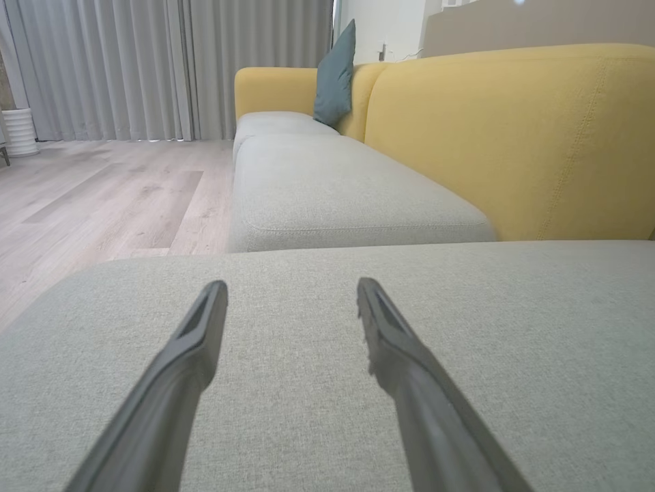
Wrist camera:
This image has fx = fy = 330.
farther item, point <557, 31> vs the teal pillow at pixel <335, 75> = the teal pillow at pixel <335, 75>
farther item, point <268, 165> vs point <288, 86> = point <288, 86>
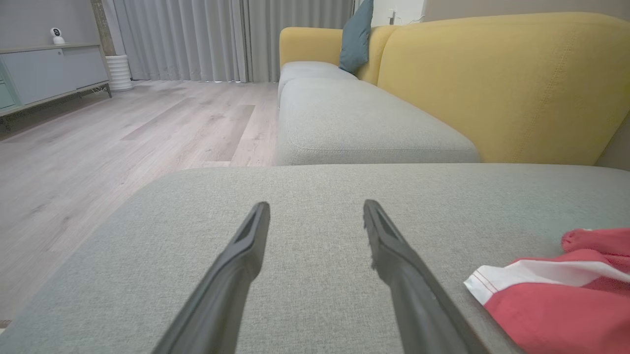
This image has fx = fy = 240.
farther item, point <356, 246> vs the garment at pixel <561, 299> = point <356, 246>
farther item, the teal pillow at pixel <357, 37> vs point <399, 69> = the teal pillow at pixel <357, 37>
